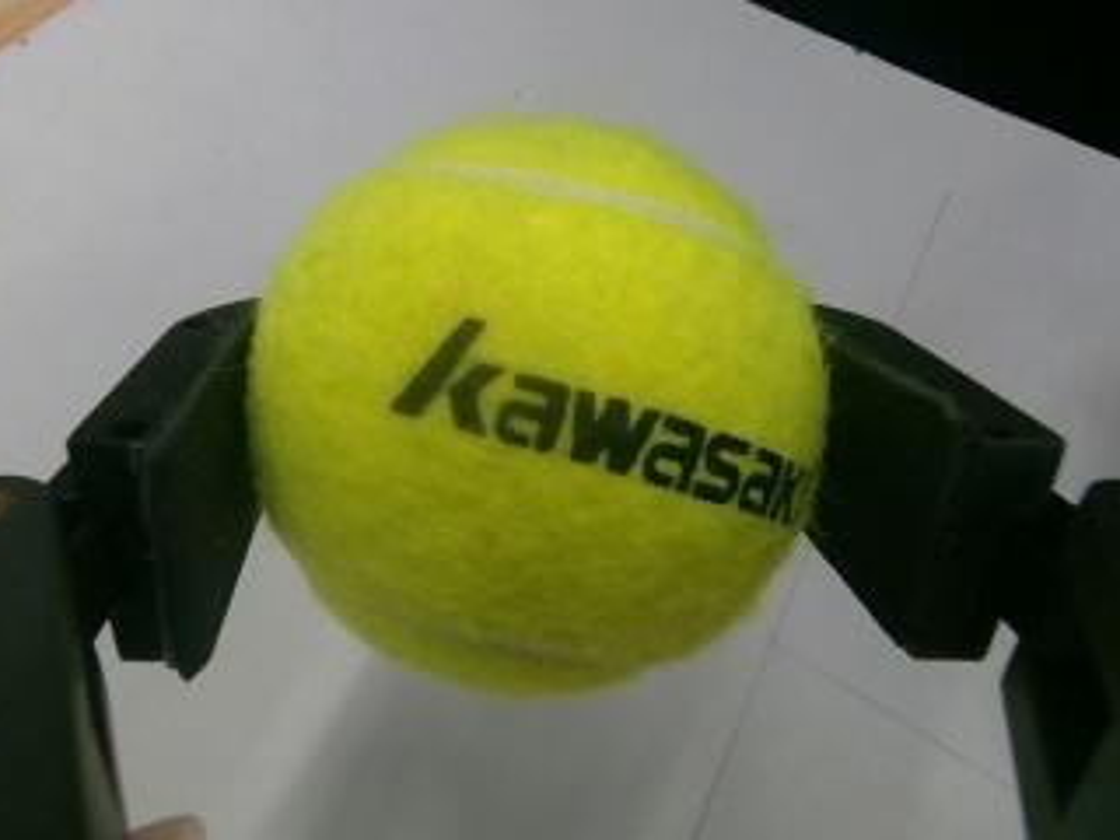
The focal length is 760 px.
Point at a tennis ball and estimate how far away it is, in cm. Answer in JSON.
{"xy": [537, 400], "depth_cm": 7.7}
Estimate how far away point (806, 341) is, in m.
0.09
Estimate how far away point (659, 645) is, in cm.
8.7
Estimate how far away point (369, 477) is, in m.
0.08
